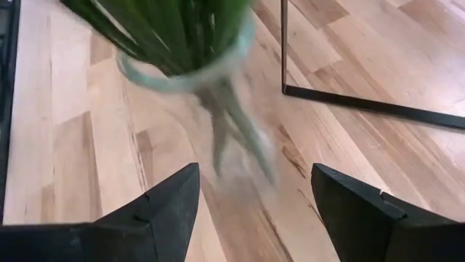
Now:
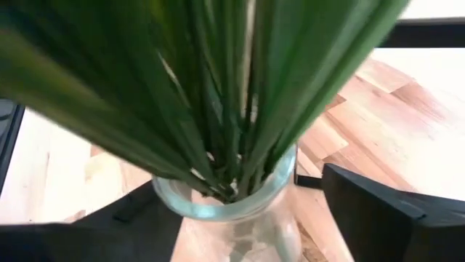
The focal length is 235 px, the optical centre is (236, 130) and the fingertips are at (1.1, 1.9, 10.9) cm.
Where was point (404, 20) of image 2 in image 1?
out of view
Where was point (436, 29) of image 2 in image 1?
out of view
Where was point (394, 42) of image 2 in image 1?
out of view
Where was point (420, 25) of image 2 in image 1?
out of view
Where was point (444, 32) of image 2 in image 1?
out of view
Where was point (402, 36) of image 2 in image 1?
out of view
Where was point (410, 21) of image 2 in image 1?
out of view
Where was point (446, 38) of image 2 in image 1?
out of view
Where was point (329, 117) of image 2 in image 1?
[328, 31]
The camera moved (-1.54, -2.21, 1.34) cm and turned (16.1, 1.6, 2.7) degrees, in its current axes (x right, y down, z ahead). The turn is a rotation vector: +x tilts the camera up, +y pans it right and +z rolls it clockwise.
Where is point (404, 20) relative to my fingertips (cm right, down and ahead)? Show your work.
In image 1: out of view, so can't triangulate
Estimated depth ≈ 9.8 cm
Right of the camera = (x − centre x) × depth ÷ focal length = (404 − 236) × 9.8 ÷ 235 = 7.0 cm
Down from the camera = (y − centre y) × depth ÷ focal length = (20 − 130) × 9.8 ÷ 235 = -4.6 cm
Offset = (right, down, depth) − fingertips = (7.0, -4.6, 9.8) − (1.1, 1.9, 10.9) = (5.9, -6.5, -1.1) cm
Between the fingers? no
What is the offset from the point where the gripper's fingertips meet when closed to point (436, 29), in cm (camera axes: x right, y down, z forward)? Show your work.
In image 1: out of view, so can't triangulate
Estimated depth ≈ 9.6 cm
Right of the camera = (x − centre x) × depth ÷ focal length = (436 − 236) × 9.6 ÷ 235 = 8.2 cm
Down from the camera = (y − centre y) × depth ÷ focal length = (29 − 130) × 9.6 ÷ 235 = -4.1 cm
Offset = (right, down, depth) − fingertips = (8.2, -4.1, 9.6) − (1.1, 1.9, 10.9) = (7.1, -6.0, -1.3) cm
Between the fingers? no
